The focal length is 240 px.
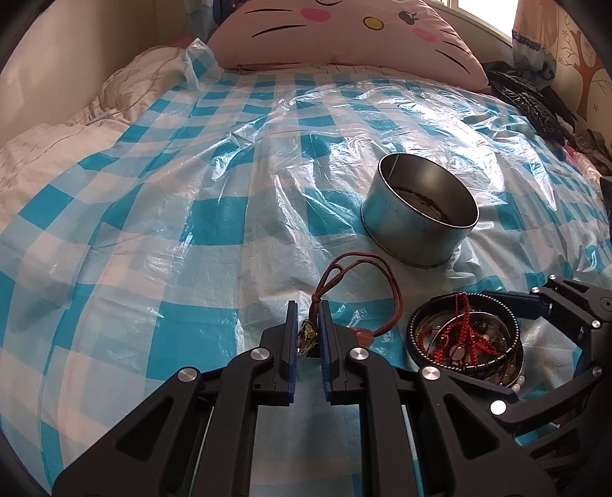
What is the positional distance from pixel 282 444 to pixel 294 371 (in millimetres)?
50

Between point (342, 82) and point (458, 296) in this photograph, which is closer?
point (458, 296)

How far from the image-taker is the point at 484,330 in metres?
0.121

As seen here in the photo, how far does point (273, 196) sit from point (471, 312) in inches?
7.24

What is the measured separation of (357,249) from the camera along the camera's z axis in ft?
0.583

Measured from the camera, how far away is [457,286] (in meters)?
0.162

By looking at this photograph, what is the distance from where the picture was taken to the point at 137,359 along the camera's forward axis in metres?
0.103

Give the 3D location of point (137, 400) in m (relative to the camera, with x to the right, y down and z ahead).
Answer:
(-0.093, 0.084, 0.085)

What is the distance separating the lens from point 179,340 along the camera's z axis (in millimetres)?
123

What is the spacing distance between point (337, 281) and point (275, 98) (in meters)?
0.474

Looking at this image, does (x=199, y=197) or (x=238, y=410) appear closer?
(x=238, y=410)

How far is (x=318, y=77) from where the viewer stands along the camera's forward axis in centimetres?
57.3

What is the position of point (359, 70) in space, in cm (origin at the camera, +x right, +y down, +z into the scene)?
(18.3, -58.4, 59.6)

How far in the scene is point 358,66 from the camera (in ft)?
2.005

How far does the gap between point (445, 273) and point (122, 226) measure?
276 millimetres

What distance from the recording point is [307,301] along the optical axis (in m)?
0.145

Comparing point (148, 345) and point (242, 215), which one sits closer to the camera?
point (148, 345)
